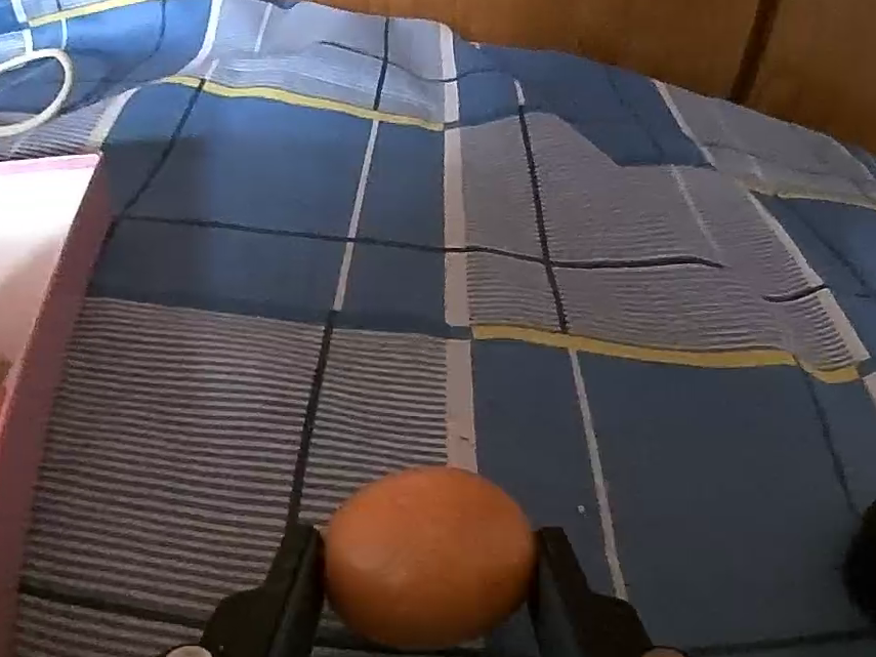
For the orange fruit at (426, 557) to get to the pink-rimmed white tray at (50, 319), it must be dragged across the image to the left.
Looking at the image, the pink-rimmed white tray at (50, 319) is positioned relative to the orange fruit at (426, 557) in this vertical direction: up.
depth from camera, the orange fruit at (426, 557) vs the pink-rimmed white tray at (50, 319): closer
